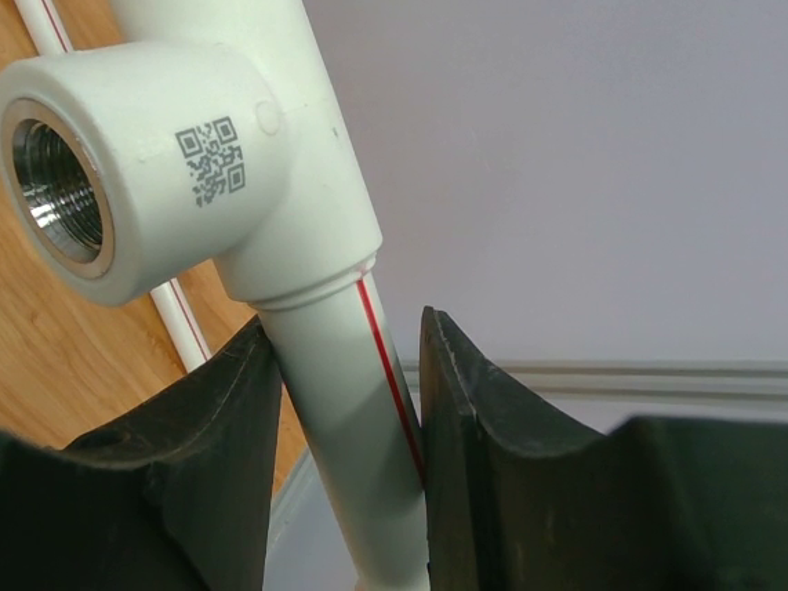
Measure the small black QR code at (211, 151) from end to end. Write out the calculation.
True span ≈ 1.1 cm
Opposite edges: (203, 125), (224, 193)
Apparent span = √((224 - 203)² + (193 - 125)²) = 71 px
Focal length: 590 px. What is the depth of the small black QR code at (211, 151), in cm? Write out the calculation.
Distance from the camera = focal length · true span / apparent span = 590 · 1.1 / 71 = 9.1 cm
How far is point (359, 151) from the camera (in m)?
0.582
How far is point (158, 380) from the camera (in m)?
0.520
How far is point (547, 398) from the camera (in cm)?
63.8
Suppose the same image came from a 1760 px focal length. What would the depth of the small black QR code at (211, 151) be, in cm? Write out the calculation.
Distance from the camera = focal length · true span / apparent span = 1760 · 1.1 / 71 = 27.3 cm
